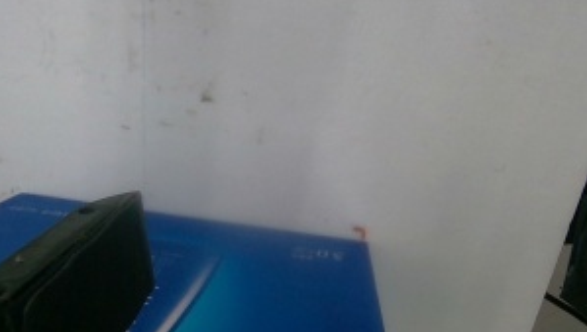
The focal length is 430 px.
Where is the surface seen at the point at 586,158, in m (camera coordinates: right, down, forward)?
(0.191, -0.005, 0.268)

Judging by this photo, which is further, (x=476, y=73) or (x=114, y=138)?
(x=114, y=138)

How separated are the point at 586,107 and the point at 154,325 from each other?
27.8 centimetres

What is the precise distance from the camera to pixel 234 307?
0.206 meters

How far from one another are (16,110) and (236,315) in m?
0.203

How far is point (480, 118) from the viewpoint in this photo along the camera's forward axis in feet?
0.873

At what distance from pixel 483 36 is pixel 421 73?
4.2 cm

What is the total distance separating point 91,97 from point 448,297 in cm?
28.1

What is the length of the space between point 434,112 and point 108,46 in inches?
8.10

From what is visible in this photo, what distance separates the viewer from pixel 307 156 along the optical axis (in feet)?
0.918

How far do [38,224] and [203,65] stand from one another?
13.7 centimetres

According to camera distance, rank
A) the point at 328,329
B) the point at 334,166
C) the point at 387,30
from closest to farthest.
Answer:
the point at 328,329 → the point at 387,30 → the point at 334,166

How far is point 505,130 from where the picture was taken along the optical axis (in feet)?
0.875

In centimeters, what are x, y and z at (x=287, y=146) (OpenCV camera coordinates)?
(-0.3, -1.2, 27.9)

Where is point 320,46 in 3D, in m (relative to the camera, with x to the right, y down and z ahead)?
(0.017, -0.072, 0.261)

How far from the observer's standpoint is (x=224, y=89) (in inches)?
10.68

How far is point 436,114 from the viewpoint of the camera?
267 millimetres

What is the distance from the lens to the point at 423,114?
268mm

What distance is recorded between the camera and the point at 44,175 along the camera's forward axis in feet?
0.969

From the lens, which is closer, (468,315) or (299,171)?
(299,171)

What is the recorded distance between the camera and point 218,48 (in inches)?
10.42

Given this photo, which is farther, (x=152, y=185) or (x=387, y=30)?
(x=152, y=185)

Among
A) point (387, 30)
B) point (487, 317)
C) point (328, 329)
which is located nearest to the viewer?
point (328, 329)
